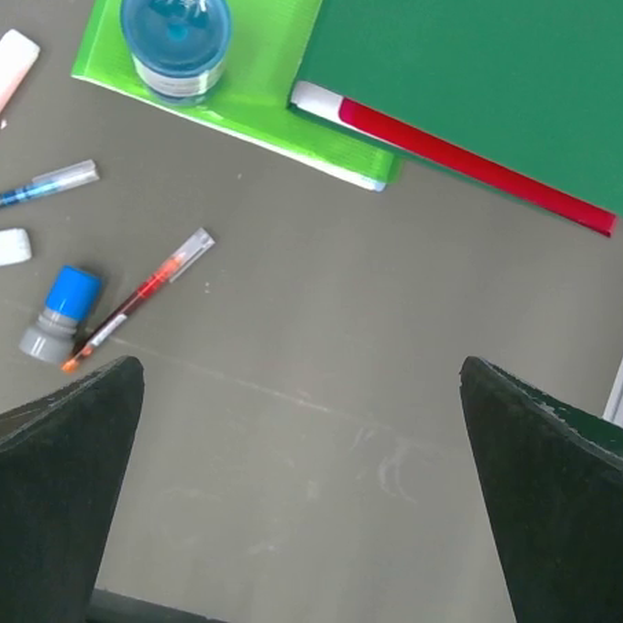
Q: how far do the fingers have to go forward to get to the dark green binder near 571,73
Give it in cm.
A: 25.7 cm
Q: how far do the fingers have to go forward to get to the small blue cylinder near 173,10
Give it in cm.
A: 25.4 cm
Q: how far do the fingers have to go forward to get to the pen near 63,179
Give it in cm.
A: 22.5 cm
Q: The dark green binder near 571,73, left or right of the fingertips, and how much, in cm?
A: right: 17.4 cm
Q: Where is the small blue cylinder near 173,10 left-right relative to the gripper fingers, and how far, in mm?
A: left: 78 mm
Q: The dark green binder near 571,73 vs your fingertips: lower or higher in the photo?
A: higher
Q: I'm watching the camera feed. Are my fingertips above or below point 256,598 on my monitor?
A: above
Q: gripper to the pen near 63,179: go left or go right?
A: left
